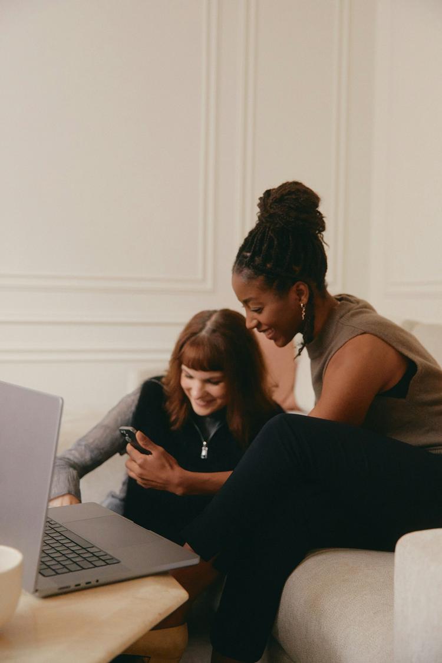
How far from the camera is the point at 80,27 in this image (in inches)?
108

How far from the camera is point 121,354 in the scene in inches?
112

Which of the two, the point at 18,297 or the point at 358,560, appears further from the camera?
the point at 18,297

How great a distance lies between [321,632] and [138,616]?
50 cm

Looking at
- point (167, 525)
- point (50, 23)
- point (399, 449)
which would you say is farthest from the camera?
point (50, 23)

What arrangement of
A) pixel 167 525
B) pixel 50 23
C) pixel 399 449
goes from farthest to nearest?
1. pixel 50 23
2. pixel 167 525
3. pixel 399 449

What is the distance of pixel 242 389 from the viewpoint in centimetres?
176

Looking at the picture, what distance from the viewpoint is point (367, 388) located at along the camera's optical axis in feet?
4.62

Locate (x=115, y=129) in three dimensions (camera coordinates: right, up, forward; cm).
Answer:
(-43, 83, 281)

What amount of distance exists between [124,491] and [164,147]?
163cm

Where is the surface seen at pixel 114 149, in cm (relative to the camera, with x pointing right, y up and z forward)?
(-44, 75, 281)

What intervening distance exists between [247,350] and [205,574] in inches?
25.3

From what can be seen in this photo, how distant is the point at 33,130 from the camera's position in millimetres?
2709

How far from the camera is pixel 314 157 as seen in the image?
10.1 feet

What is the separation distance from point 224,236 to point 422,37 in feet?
3.76

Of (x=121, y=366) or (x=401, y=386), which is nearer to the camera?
(x=401, y=386)

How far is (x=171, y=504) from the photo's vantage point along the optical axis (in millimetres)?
1612

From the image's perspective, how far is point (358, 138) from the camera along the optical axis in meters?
3.15

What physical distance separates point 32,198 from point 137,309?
1.99 ft

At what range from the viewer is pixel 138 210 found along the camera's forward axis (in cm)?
286

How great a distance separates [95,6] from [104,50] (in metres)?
0.17

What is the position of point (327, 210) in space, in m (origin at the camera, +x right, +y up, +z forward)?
(0.49, 0.56, 3.15)
